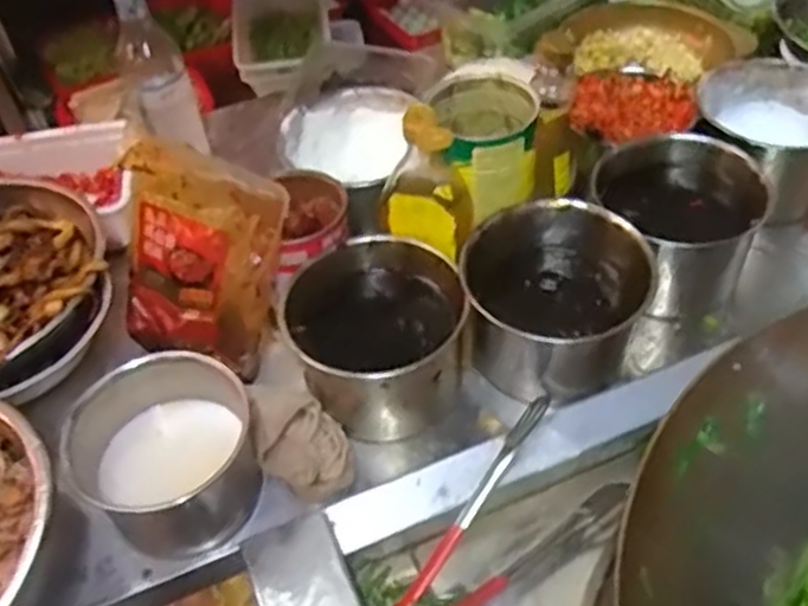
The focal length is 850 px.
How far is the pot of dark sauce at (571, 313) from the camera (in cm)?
73.3
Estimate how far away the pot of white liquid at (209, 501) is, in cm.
67.0
